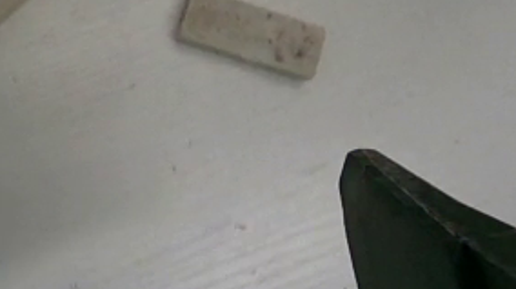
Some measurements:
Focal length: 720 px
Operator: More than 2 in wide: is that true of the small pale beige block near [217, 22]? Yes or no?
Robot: no
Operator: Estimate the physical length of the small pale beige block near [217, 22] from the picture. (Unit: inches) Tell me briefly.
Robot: Looks like 2.2 in.
